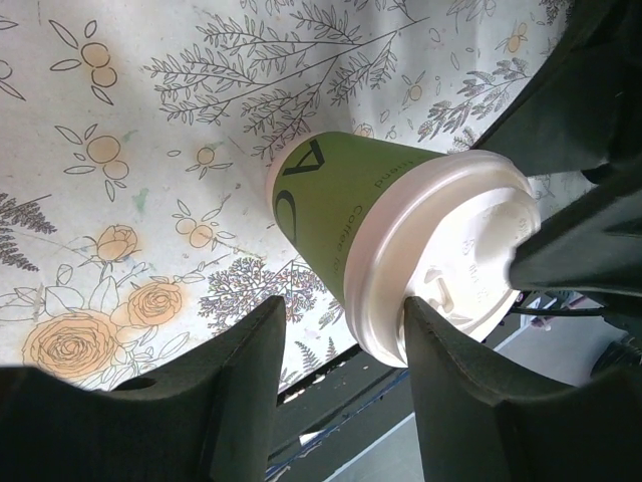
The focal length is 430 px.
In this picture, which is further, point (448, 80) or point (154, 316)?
point (448, 80)

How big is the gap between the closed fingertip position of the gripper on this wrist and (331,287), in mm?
22

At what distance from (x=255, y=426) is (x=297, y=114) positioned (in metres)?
0.17

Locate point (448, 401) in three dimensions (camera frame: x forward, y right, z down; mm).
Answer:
(80, 24, 30)

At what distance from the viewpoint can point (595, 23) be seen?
0.563 ft

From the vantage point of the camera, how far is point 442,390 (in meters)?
0.09

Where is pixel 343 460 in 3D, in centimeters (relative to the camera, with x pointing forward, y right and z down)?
(38.1, 2.0, 19.6)

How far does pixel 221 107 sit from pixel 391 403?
0.30 m

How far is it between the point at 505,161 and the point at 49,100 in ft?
0.56

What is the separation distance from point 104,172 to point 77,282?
0.05 meters

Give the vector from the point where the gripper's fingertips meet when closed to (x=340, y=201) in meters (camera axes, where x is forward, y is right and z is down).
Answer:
(0.019, -0.001, -0.036)

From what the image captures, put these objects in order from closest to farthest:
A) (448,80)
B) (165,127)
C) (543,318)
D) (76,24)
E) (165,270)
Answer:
1. (76,24)
2. (165,127)
3. (165,270)
4. (448,80)
5. (543,318)

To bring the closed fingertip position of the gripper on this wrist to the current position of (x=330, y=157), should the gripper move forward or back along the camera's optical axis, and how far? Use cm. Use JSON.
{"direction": "forward", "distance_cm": 4.5}

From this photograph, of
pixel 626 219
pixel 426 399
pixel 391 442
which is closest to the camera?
pixel 426 399

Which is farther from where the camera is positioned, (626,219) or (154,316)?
(154,316)

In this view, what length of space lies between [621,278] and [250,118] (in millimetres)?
172

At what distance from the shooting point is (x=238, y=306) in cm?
25.8

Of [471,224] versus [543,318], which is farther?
[543,318]

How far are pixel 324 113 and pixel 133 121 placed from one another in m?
0.10

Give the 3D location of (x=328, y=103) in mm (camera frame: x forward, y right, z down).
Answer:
(233, 4, -74)

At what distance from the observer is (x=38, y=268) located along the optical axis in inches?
7.68

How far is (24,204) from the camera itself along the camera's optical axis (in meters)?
0.18

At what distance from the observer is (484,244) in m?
0.15

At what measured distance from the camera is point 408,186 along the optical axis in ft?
0.47

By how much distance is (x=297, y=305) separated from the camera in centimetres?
28.2

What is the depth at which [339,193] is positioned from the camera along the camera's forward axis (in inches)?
6.74

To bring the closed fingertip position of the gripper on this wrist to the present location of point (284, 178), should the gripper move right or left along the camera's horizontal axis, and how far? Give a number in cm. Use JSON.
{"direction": "left", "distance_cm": 2.7}
